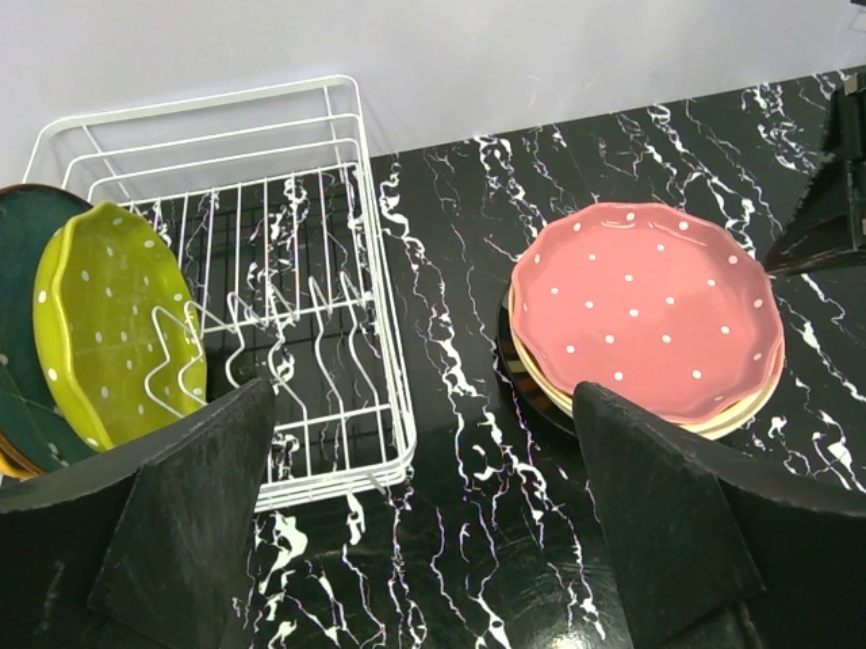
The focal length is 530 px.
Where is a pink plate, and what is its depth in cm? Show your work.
Position in the image: (642, 300)
Endpoints: (512, 273), (781, 342)
Apparent size = √((781 − 512)² + (342 − 273)²) = 278 px
Physical size ≈ 20.1 cm
Depth = focal length × physical size ÷ apparent size = 530 × 20.1 ÷ 278 = 38.3 cm
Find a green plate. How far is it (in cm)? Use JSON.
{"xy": [34, 210], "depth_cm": 34.4}
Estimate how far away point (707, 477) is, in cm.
8.1
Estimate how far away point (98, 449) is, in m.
0.32
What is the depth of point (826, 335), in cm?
47.1
